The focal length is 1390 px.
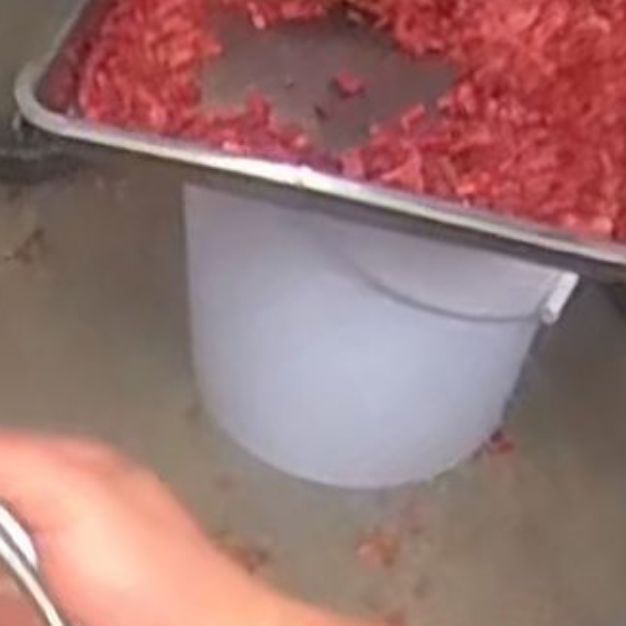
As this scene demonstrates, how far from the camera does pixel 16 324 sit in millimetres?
1208

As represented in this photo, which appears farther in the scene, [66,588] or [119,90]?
[119,90]

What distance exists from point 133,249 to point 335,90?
43.9cm

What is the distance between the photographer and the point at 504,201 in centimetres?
77.3

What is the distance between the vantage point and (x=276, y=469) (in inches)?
44.72

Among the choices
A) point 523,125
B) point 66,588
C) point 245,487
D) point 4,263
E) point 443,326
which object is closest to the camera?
point 66,588

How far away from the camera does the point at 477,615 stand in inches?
41.75

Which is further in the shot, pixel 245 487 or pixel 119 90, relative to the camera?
pixel 245 487

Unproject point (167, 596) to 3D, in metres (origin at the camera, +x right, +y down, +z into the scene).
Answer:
(-0.044, 0.085, 0.415)

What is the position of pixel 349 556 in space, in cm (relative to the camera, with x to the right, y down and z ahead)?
(2.8, 19.0, 109.2)

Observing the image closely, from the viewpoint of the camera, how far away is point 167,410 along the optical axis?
3.810 feet

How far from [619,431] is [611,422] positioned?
0.011 m

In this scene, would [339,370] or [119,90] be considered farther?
[339,370]

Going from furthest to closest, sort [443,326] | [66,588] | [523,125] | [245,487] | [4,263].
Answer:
[4,263]
[245,487]
[443,326]
[523,125]
[66,588]

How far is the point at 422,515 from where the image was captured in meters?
1.120

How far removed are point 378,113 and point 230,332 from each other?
0.306 m

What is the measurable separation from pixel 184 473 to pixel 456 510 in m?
0.228

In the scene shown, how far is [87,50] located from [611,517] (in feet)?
1.860

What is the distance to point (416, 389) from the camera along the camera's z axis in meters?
1.067

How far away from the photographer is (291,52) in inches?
34.37

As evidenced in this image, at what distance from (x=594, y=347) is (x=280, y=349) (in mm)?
350

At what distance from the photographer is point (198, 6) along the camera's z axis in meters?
0.889

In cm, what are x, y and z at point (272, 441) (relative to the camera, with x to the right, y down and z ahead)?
(-3.3, 10.4, 112.7)
